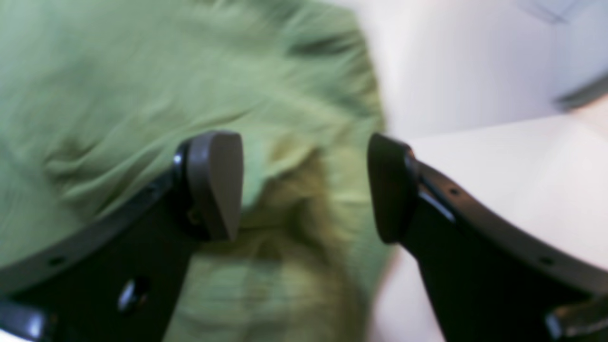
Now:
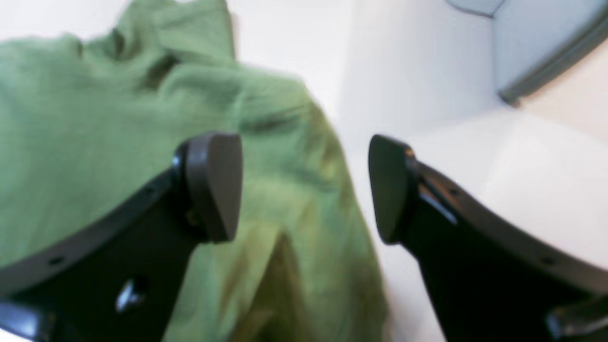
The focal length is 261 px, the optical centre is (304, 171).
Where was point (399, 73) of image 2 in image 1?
[455, 65]
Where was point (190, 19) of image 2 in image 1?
out of view
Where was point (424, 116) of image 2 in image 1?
[477, 110]
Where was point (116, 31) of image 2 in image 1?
out of view
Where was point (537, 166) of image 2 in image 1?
[585, 174]
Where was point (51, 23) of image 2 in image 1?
out of view
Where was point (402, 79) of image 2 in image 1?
[457, 70]
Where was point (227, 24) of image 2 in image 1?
out of view
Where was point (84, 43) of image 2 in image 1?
out of view
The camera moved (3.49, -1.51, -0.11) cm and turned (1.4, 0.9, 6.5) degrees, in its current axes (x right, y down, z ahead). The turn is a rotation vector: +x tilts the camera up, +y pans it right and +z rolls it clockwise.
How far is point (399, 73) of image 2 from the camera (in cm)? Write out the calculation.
Match in image 1: (455, 65)
Lens distortion: small
With the camera's turn undone = (455, 65) rotated by (-1.4, -0.9, -6.5) degrees = (436, 57)
Parallax in x = 436 - 399 = 37 px
Pixels from centre = 436 - 304 = 132 px
Depth = (focal length * move right - pixels from centre * move ahead) / parallax = (261 * 3.49 - 132 * (-0.11)) / 37 = (910.89 - (-14.52)) / 37 = 925.41 / 37 = 25.0 cm
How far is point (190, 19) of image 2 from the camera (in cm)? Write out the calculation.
Match in image 1: out of view, so can't triangulate
Estimated depth ~ 25.6 cm
